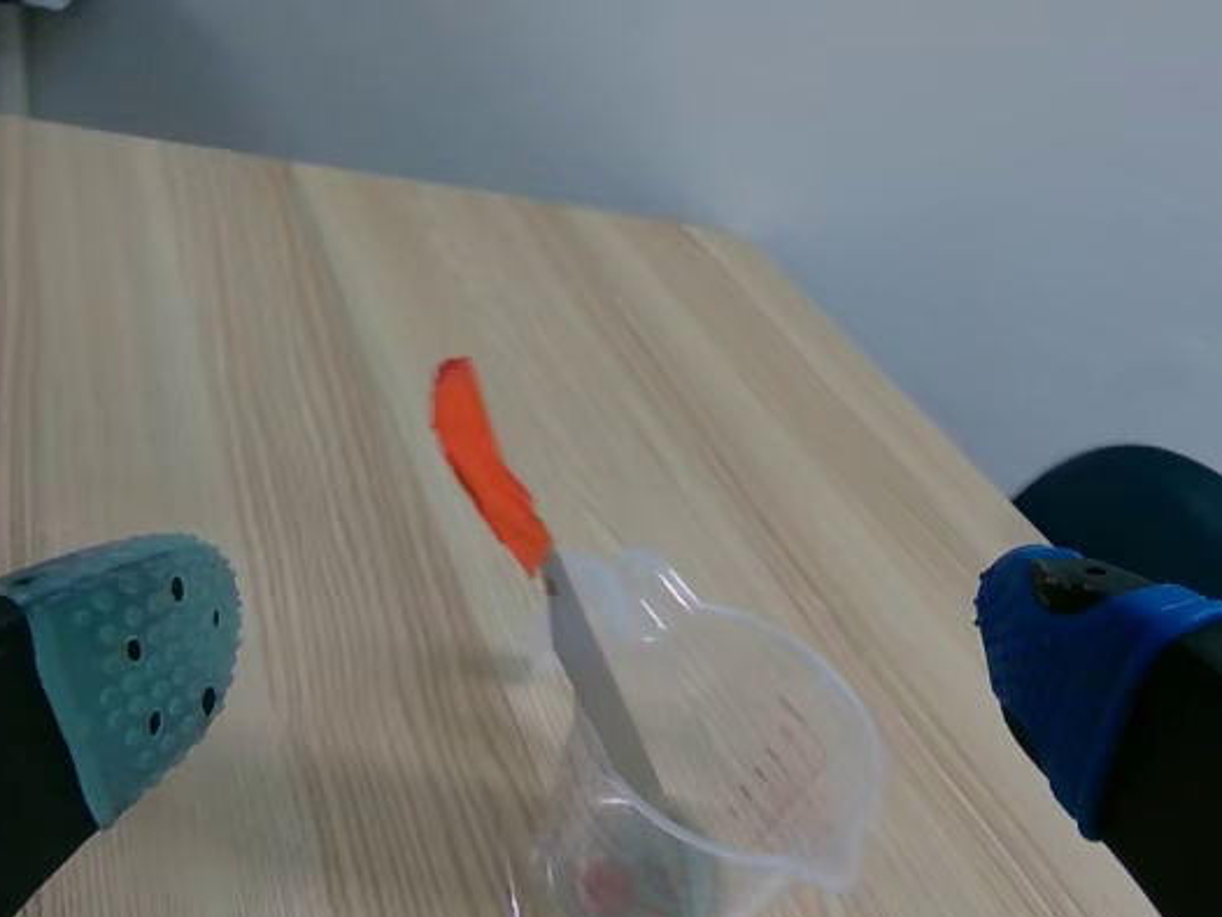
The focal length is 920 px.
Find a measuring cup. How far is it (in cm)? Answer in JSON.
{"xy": [762, 745], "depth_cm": 31.2}
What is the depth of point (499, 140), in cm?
79.3
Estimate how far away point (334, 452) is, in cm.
42.0
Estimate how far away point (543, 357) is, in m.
0.55
